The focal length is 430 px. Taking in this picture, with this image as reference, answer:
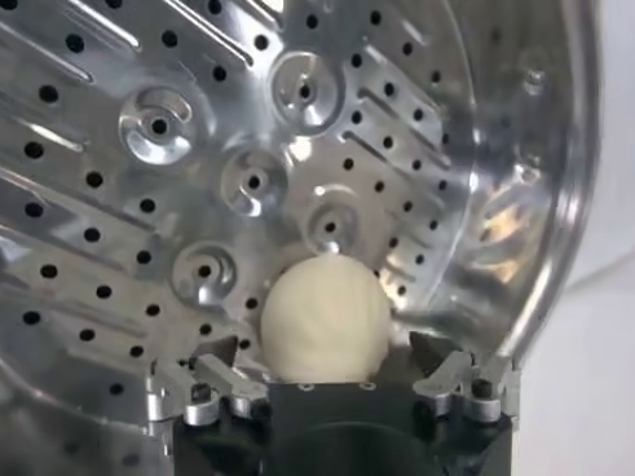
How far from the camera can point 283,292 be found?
0.241 m

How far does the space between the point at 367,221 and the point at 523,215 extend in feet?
0.280

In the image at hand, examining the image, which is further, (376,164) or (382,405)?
(376,164)

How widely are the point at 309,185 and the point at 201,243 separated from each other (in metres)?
0.062

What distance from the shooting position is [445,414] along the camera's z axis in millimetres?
153

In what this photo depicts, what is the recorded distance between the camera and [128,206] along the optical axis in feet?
0.614

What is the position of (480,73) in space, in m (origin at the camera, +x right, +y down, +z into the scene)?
(0.090, -0.091, 0.238)

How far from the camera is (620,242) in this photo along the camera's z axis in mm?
560

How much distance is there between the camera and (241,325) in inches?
9.78

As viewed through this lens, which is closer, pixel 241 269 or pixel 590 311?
pixel 241 269

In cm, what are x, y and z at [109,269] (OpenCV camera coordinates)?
(-9.4, 1.4, 19.0)

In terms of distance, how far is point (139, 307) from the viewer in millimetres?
200

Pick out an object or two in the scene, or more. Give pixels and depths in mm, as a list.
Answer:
- perforated tray (214, 168): 199 mm

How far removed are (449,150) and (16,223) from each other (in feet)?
0.724

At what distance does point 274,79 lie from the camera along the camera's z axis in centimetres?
20.1

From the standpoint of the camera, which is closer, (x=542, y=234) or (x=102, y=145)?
(x=102, y=145)

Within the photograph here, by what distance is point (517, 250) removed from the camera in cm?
23.9

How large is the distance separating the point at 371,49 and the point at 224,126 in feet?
0.282
